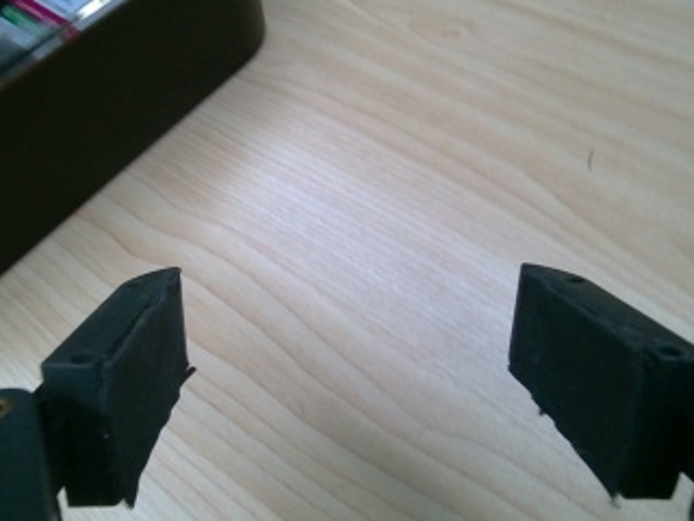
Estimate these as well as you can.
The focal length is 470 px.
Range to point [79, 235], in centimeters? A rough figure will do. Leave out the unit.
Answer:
19
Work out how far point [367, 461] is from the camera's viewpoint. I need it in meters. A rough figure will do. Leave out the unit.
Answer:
0.15
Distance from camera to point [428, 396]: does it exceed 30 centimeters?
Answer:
no
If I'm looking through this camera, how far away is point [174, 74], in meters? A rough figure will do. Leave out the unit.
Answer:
0.21
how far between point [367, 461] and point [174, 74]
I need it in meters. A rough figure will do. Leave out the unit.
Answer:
0.18
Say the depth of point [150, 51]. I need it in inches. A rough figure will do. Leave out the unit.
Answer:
7
